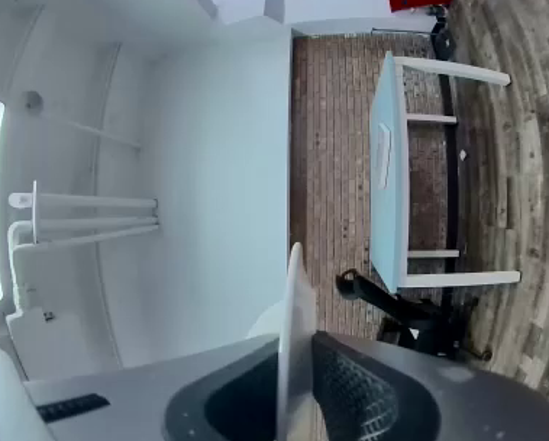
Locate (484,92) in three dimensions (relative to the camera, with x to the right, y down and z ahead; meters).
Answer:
(1.412, -0.930, 0.990)

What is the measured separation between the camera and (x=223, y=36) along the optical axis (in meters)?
1.905

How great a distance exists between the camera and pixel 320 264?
6.128 feet

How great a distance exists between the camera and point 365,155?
1723 mm

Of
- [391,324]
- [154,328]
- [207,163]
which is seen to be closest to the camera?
[391,324]

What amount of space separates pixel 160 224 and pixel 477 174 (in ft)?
9.511

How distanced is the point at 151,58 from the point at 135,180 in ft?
5.045

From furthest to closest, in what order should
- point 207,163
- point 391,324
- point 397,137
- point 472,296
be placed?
point 207,163 > point 391,324 > point 472,296 > point 397,137

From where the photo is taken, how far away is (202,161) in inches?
80.80

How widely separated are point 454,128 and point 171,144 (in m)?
2.703

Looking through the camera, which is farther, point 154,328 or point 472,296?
point 154,328

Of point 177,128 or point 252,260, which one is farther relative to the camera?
point 177,128

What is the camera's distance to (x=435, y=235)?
5.093 feet

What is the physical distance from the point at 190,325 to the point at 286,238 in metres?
1.440

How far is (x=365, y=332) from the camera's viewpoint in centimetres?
175.3

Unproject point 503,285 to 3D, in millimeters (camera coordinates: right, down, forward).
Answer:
(1363, 379, 864)

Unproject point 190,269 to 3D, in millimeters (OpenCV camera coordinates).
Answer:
(-847, 476, 2128)

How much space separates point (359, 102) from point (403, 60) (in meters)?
0.865

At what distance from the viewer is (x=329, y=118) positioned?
1811 mm

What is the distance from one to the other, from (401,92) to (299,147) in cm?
108.0

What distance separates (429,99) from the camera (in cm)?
152.7

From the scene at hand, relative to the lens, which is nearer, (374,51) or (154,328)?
(374,51)

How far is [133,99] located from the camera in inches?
86.19
